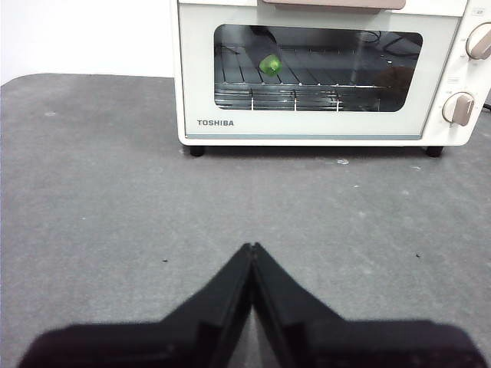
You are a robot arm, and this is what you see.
(1) How much should the claw move across and up or down to aim at the cream-white toaster oven located at <271, 72>? [millimeters] Reply in plain English.
Solution: It needs 22 mm to the right and 53 mm up.
(2) How far should I advance the hand so its fingertips are level with the cream-white toaster oven located at <271, 72>? [millimeters] Reply in plain English.
Solution: 280 mm from the fingertips.
